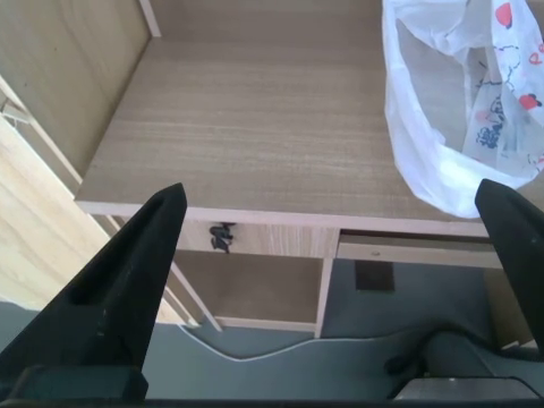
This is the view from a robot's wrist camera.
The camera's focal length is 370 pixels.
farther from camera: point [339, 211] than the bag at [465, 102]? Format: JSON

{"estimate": false}

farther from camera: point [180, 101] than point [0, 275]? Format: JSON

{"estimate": false}

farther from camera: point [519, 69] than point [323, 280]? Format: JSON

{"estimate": false}

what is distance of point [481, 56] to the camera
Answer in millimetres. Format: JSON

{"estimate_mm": 534}

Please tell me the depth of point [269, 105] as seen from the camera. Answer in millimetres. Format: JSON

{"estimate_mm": 526}

